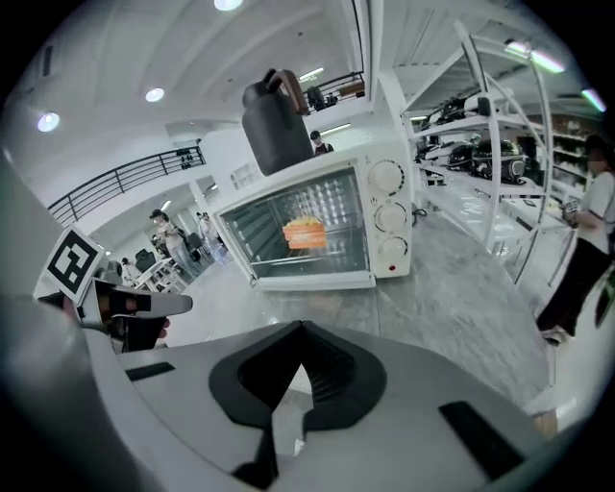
Can you tell how far the spot at (268, 184) is from the camera (centimeters)? Just the number. -> 24
The spot at (410, 242) is how far from the camera (centimeters)? Just the number. -> 22
What's the depth to the spot at (225, 227) (centimeters)? Just the number. -> 33
What's the spatial distance between the spot at (378, 194) and the spot at (403, 341) (centimeters)? Just the number. -> 24
Estimate the depth separation of the spot at (377, 127) relative to the spot at (378, 194). I need it in centimeters. Just the number. -> 344
